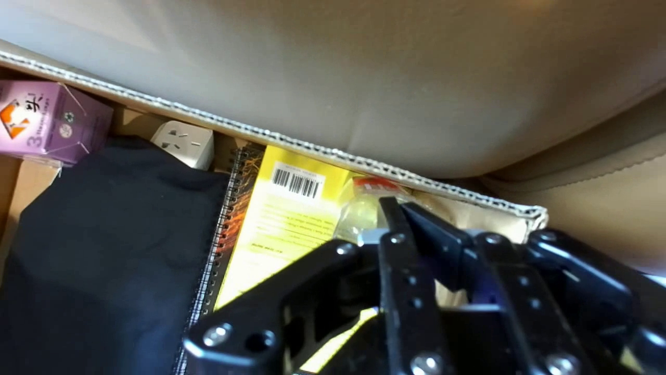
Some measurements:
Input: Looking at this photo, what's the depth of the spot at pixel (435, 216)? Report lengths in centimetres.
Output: 15 cm
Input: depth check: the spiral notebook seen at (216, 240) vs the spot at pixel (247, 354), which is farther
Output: The spiral notebook seen at (216, 240)
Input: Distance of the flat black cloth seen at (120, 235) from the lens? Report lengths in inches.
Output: 14 in
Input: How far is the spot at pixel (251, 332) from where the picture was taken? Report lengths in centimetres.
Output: 9 cm
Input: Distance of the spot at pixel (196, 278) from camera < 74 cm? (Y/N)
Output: Y
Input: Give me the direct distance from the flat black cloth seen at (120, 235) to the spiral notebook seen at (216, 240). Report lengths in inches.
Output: 4 in
